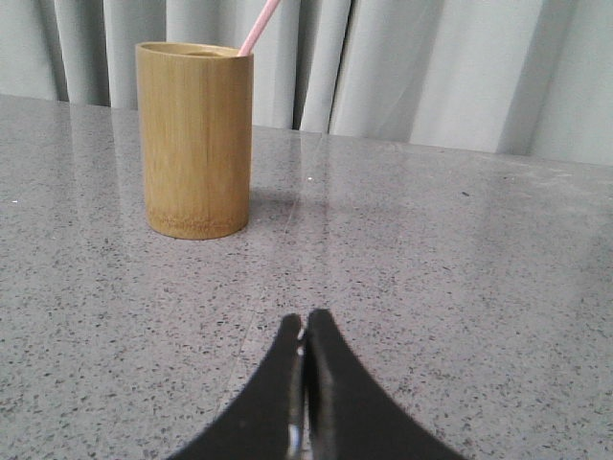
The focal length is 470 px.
Measured from the camera, the holder located at (196, 141) is 0.31 meters away.
From the viewpoint of this photo, the chopstick located at (260, 25) is 0.31 meters away.
From the camera's viewpoint, the farther of point (23, 24) and point (410, 349) is point (23, 24).
In this photo, of point (119, 91) and point (400, 290), the one closer to the camera is point (400, 290).
Point (182, 435) has a depth from the camera of 0.19 meters.
